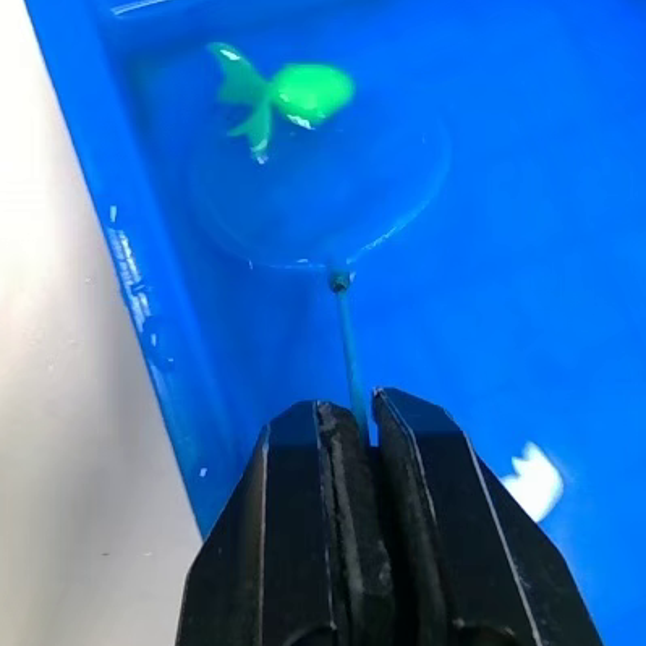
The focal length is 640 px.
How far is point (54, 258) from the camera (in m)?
0.182
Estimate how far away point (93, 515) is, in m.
0.166
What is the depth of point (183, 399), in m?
0.113
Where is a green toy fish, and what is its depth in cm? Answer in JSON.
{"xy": [306, 93], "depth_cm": 16.7}
